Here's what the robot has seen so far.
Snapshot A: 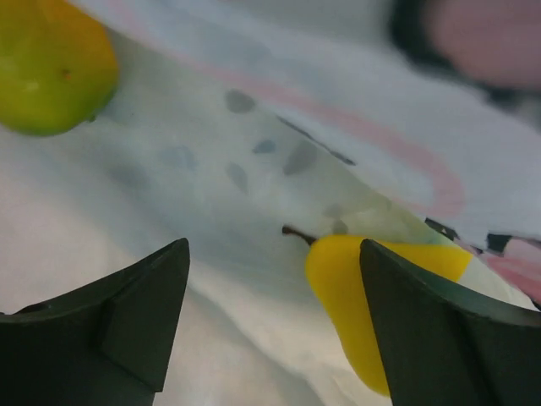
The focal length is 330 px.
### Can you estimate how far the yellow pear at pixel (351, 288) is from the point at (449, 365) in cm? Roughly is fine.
The distance is about 8 cm.

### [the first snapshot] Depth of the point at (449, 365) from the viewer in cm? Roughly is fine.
Looks like 7 cm.

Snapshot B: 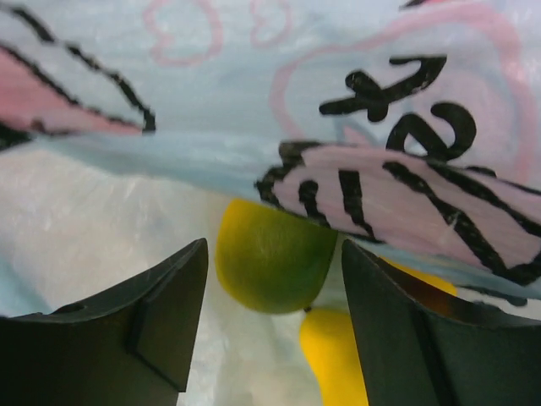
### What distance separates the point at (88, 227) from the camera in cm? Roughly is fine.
24 cm, roughly.

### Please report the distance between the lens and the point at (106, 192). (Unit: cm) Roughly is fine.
I'd say 23 cm.

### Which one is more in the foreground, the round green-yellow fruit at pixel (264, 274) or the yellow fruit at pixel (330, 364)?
Should be the round green-yellow fruit.

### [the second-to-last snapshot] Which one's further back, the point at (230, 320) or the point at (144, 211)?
the point at (230, 320)

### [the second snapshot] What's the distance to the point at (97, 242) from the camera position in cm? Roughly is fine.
Maybe 24 cm.

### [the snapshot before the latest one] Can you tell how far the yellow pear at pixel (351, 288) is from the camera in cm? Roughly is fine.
Around 16 cm.

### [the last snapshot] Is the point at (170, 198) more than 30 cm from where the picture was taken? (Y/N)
N

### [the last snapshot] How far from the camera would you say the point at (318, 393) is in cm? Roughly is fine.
Close to 24 cm.

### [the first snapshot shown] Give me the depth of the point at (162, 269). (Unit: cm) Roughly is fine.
It's about 12 cm away.

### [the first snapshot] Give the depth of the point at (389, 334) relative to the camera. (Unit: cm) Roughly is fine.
It's about 11 cm away.

